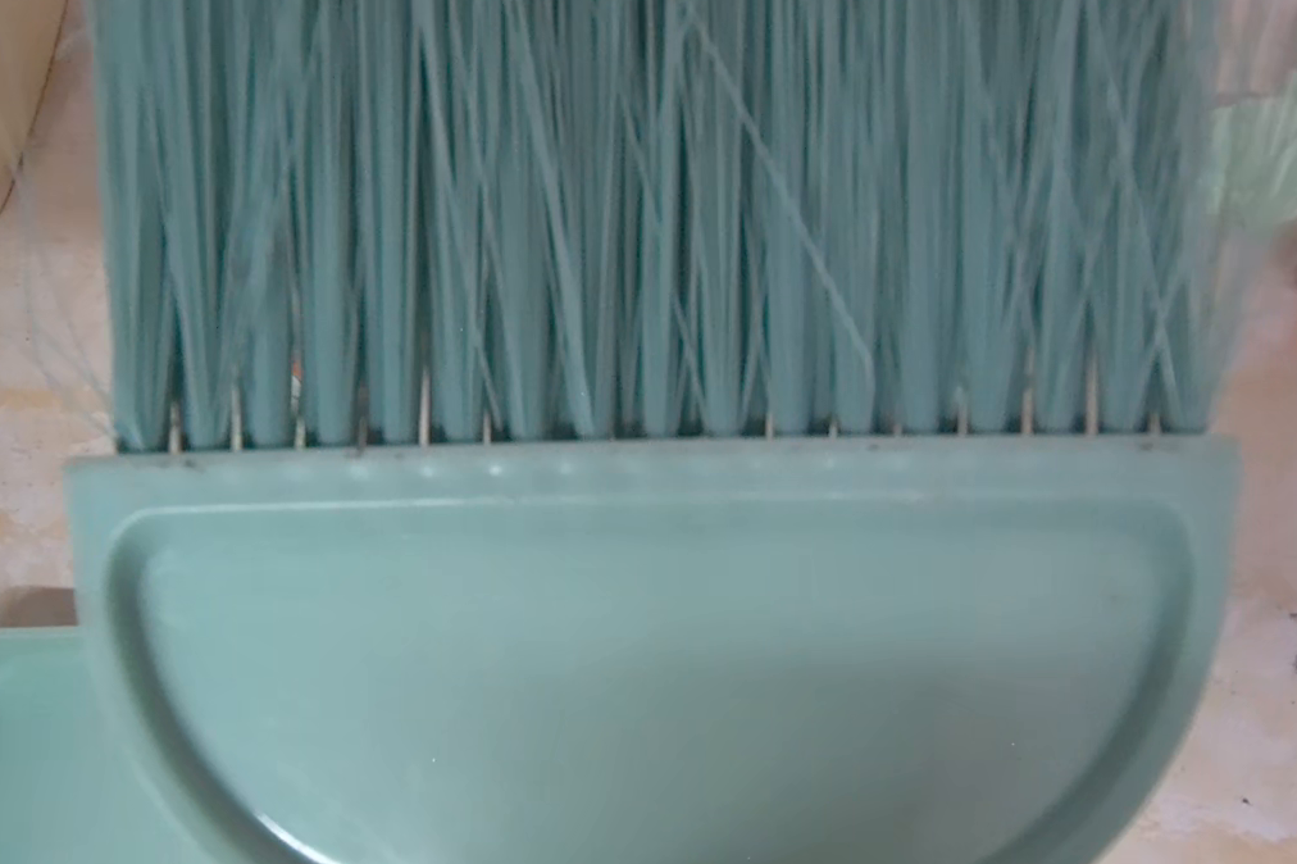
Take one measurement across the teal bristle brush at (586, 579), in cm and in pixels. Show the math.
Physical size ≈ 11.7 cm
Edge pixels: (78, 571), (1224, 590)
Size in pixels = sqrt((1224 - 78)^2 + (590 - 571)^2) = 1146 px
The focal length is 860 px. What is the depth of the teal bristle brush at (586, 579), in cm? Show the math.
Distance = focal length * physical size / size in pixels = 860 * 11.7 / 1146 = 8.8 cm
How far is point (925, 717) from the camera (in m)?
0.09
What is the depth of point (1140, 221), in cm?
8.7
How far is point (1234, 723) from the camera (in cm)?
25.1
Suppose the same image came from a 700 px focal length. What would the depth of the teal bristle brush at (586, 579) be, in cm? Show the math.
Distance = focal length * physical size / size in pixels = 700 * 11.7 / 1146 = 7.1 cm
